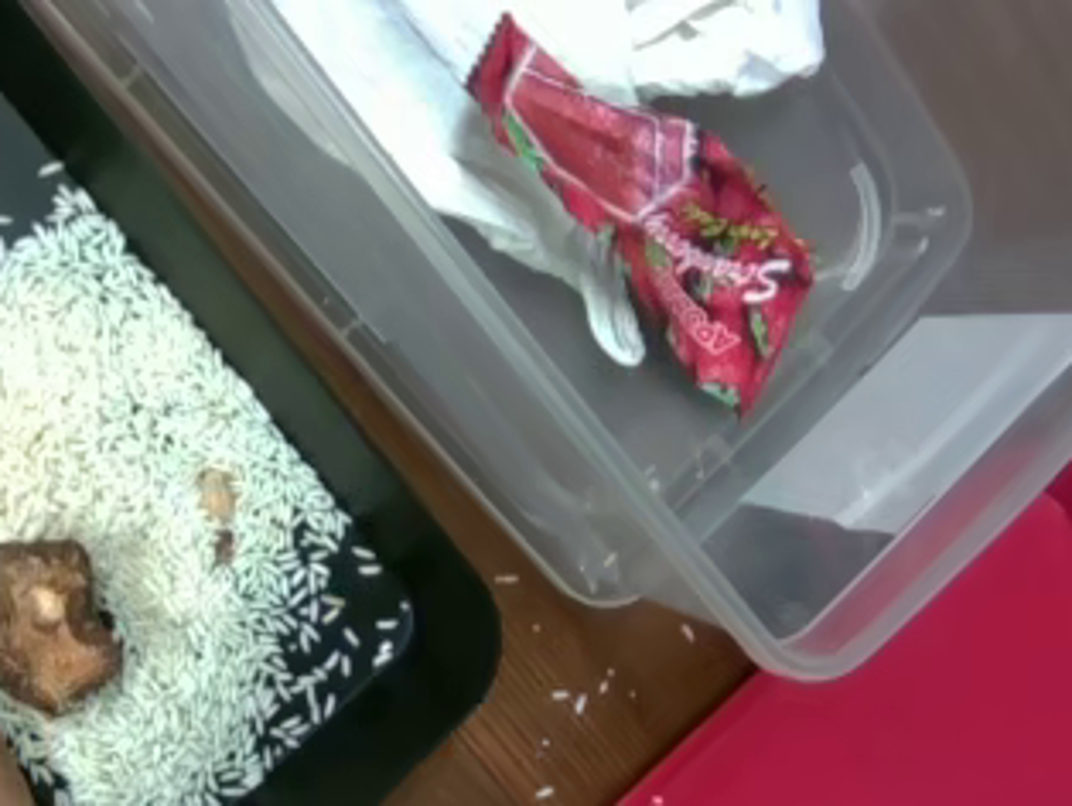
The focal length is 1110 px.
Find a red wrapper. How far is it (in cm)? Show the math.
Position in the image: (640, 175)
Endpoints: (604, 231), (715, 140)
Apparent size = sqrt((715 - 604)^2 + (231 - 140)^2) = 144 px
True size ≈ 3.8 cm
Depth = focal length * true size / apparent size = 1110 * 3.8 / 144 = 29.3 cm
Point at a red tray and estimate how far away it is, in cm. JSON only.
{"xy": [1029, 763], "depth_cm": 39.2}
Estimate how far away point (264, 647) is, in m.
0.307
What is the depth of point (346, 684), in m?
0.316
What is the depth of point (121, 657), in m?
0.282
